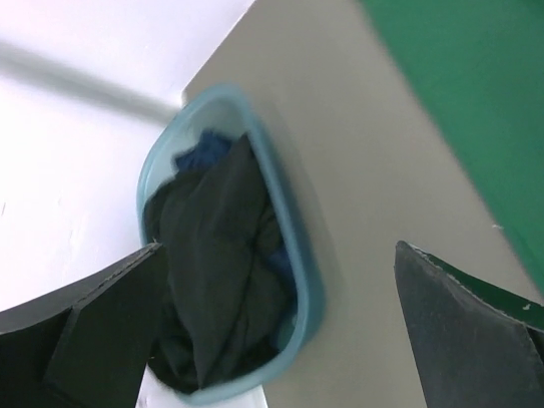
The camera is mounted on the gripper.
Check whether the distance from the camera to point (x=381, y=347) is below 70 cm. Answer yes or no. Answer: Yes
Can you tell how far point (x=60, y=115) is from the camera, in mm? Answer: About 579 mm
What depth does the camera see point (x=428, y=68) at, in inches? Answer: About 14.6 in
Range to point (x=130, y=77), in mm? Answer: About 657 mm
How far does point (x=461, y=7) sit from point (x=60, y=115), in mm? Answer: About 541 mm
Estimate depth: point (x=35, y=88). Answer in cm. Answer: About 57.4 cm
